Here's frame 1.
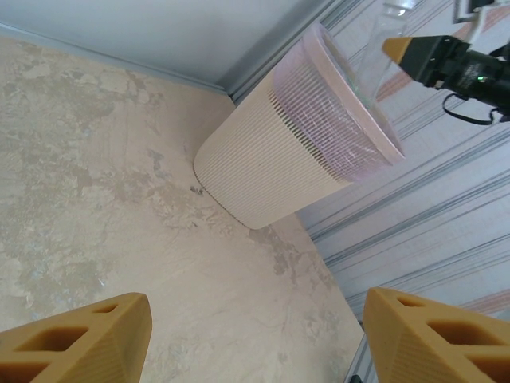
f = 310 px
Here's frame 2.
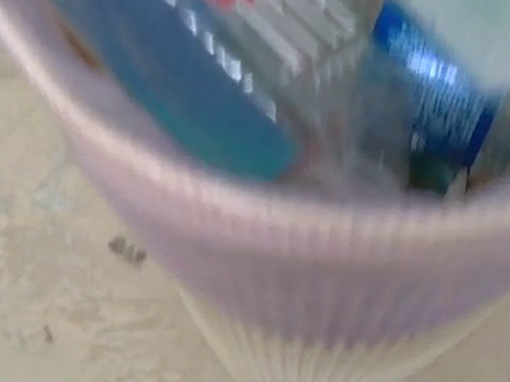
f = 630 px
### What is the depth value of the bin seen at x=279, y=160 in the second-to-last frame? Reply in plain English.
The estimated depth of the bin seen at x=279, y=160 in the second-to-last frame from the camera is 18.1 inches.

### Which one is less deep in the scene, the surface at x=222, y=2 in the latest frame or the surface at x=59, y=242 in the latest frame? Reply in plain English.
Of the surface at x=222, y=2 in the latest frame and the surface at x=59, y=242 in the latest frame, the shallower in depth is the surface at x=222, y=2 in the latest frame.

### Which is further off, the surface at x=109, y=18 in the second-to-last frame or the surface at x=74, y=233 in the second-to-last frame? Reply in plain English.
Comparing how far the surface at x=109, y=18 in the second-to-last frame and the surface at x=74, y=233 in the second-to-last frame are from the camera, the farther is the surface at x=109, y=18 in the second-to-last frame.

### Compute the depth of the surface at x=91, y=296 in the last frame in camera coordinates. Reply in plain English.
The range from the camera to the surface at x=91, y=296 in the last frame is 15.9 inches.

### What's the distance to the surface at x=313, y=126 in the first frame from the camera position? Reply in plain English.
Relative to the camera, the surface at x=313, y=126 in the first frame sits at a depth of 16.5 inches.

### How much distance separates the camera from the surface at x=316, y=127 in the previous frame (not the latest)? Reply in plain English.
The camera sees the surface at x=316, y=127 in the previous frame (not the latest) at a depth of 16.4 inches.

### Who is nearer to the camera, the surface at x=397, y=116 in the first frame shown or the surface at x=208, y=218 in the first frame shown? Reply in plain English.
Measured from the camera, the closer of the surface at x=397, y=116 in the first frame shown and the surface at x=208, y=218 in the first frame shown is the surface at x=208, y=218 in the first frame shown.

